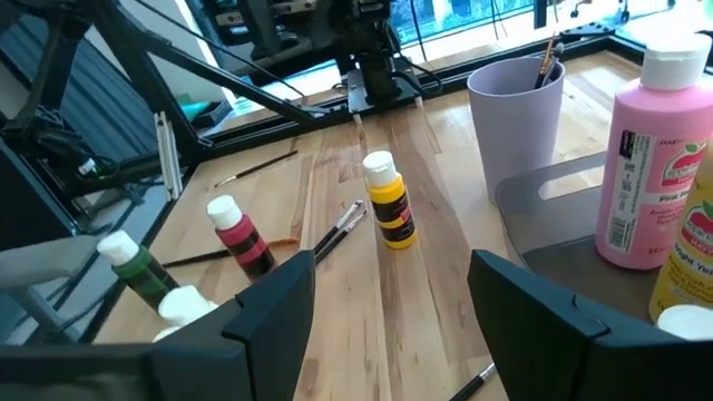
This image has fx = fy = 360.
- Tell me the width of the yellow-labelled bottle at pixel (384, 182) in the real world. Use a full sentence.
- The yellow-labelled bottle at pixel (384, 182) has a width of 32 mm.
- What is the direct line distance between the yellow-labelled bottle at pixel (384, 182) and the green bottle at pixel (137, 267)? Use a full sentence.
- The segment joining the yellow-labelled bottle at pixel (384, 182) and the green bottle at pixel (137, 267) has a length of 247 mm.
- Estimate depth: the pale purple cup. Use a full sentence.
- The camera depth at the pale purple cup is 281 mm.
